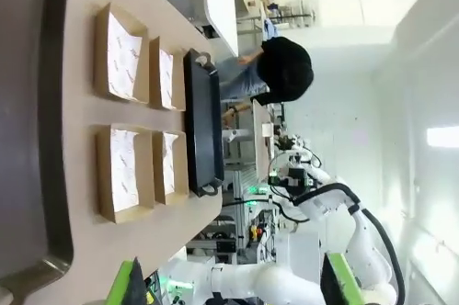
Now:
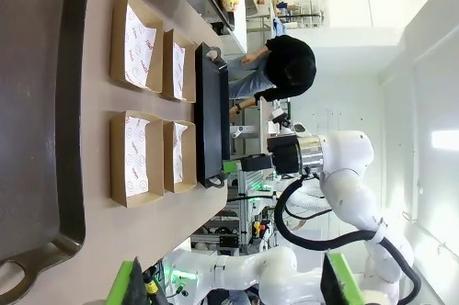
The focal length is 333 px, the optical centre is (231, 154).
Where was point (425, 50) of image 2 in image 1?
[418, 48]
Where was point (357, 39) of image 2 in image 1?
[349, 38]
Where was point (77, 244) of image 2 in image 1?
[66, 264]
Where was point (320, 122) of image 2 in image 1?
[314, 123]
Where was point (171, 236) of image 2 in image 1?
[164, 249]
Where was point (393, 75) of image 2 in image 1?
[386, 74]
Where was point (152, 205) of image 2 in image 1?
[142, 219]
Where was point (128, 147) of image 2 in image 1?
[115, 160]
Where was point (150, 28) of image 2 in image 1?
[135, 36]
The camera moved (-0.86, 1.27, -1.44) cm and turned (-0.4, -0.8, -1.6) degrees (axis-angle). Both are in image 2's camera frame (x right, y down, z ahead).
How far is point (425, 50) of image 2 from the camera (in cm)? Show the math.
Same point in image 1: (418, 48)
Lens distortion: too large to triangulate
Estimated depth ≈ 323.0 cm
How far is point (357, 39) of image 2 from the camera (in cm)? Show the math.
Same point in image 1: (349, 38)
Lens distortion: too large to triangulate
Estimated depth ≈ 431.4 cm
